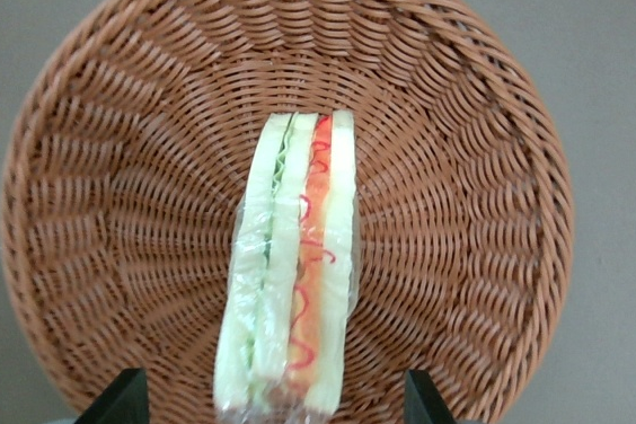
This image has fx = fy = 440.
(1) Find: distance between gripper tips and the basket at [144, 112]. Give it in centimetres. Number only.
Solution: 18
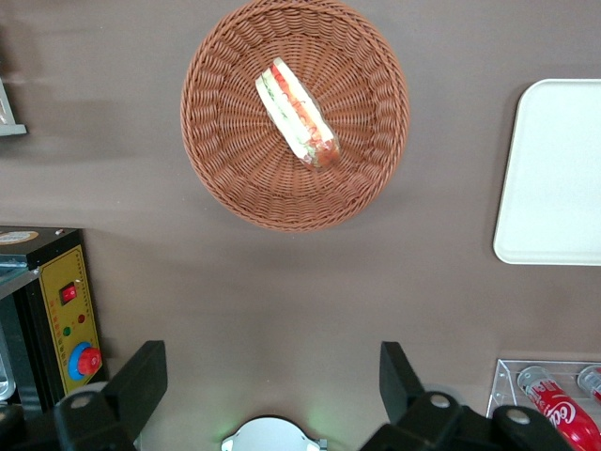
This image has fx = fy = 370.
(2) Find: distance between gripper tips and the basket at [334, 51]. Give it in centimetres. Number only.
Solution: 43
